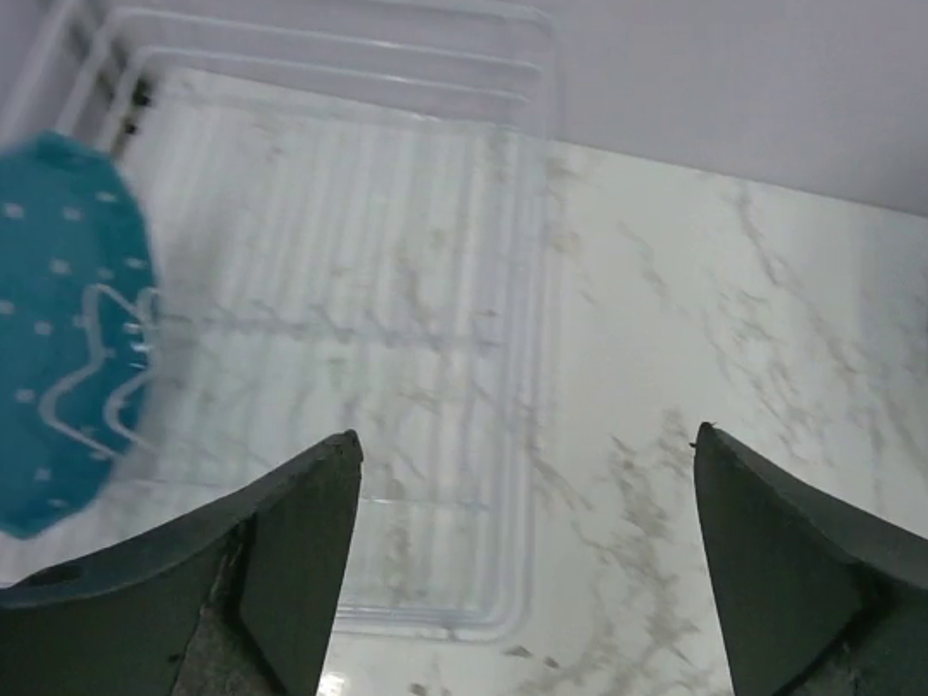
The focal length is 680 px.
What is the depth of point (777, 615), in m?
0.098
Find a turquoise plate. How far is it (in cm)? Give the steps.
Pixel: (50, 328)
Edges: (66, 138), (66, 515)
Span in the image = 515 − 138 = 377 px
Actual span ≈ 19.3 cm
Distance from the camera = focal length × actual span ÷ span in the image = 680 × 19.3 ÷ 377 = 34.8 cm
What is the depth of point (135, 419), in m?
0.416
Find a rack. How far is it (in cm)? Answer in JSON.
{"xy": [524, 293], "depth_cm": 50.1}
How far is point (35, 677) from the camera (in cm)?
5.4
